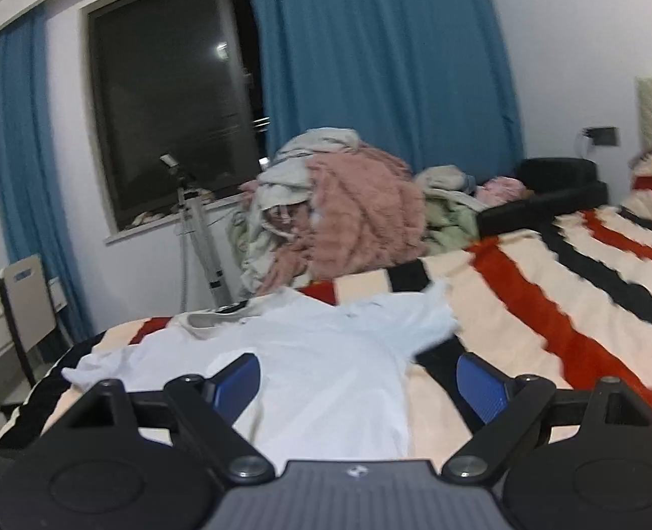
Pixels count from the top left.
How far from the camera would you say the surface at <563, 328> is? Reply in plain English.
Around 0.48 m.
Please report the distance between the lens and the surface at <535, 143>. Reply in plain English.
Looks like 1.75 m.
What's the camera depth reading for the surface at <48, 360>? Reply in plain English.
Maybe 1.68 m.
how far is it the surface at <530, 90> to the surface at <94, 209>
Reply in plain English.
Around 2.47 m, point to point.
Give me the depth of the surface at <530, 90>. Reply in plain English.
1.63 m or so.
